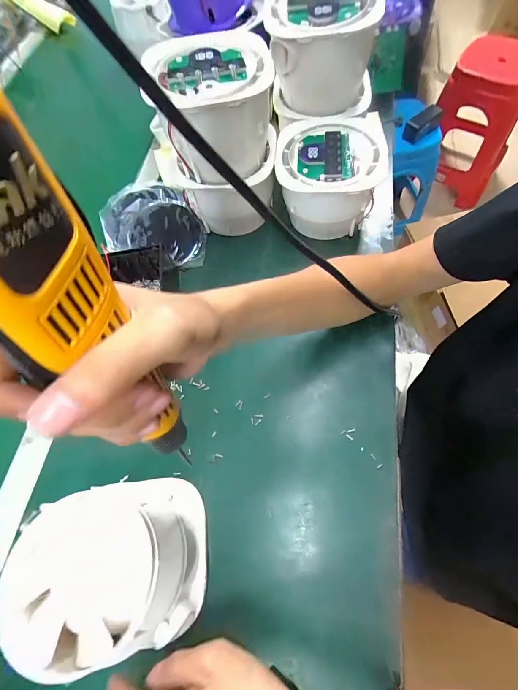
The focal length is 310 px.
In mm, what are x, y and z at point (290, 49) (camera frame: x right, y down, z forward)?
(38, -343, 360)

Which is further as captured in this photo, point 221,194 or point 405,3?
point 405,3

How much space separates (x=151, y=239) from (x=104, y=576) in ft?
1.32

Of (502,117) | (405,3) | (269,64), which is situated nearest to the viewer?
(269,64)

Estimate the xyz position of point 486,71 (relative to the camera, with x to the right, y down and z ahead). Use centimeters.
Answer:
(85.1, -101.5, 110.2)

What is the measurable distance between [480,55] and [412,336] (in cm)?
110.7

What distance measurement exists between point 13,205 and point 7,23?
1.08 meters

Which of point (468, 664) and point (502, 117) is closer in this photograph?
point (468, 664)

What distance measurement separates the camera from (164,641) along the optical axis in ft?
0.87

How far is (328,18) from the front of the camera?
35.2cm

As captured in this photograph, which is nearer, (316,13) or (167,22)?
(316,13)

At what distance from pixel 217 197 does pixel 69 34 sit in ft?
2.62

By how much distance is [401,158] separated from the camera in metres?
1.00

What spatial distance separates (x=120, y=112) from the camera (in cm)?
96.9

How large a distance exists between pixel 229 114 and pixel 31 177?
0.30m

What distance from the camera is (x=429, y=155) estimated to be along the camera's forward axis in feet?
3.37

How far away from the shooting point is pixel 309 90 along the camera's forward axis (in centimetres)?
40.8

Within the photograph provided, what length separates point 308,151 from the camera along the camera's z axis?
400 millimetres

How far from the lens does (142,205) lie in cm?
49.2

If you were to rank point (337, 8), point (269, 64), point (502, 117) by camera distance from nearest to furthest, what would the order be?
1. point (269, 64)
2. point (337, 8)
3. point (502, 117)

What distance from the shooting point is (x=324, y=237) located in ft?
1.50

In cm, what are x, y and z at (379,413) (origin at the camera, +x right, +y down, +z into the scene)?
(15.6, 8.7, 39.0)

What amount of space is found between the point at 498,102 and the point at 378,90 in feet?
3.43
